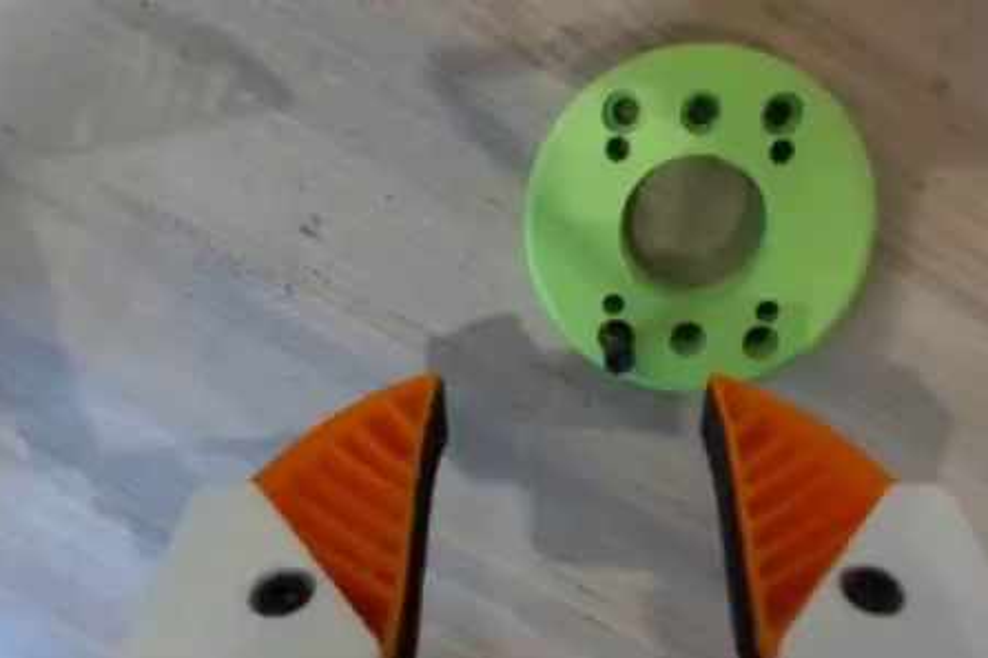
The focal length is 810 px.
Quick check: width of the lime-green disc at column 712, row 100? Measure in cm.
about 8.7 centimetres
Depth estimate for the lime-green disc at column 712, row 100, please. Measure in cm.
about 20.0 centimetres
